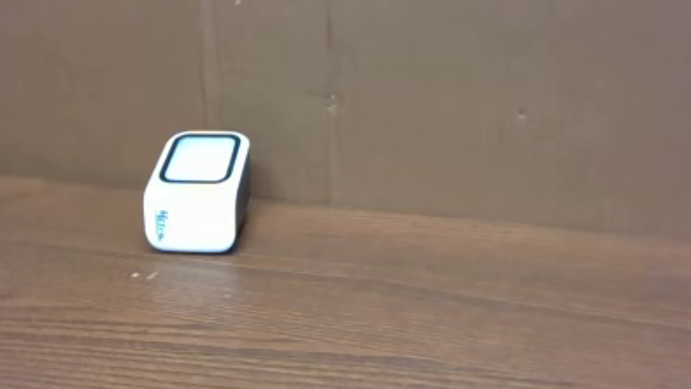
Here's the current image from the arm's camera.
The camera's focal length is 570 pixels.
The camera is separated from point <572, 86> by 54.9 cm.
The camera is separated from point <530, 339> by 42.3 cm.
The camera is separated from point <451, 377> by 38.0 cm.
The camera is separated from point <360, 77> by 59.2 cm.
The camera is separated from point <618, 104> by 54.6 cm.
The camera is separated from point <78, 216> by 61.8 cm.
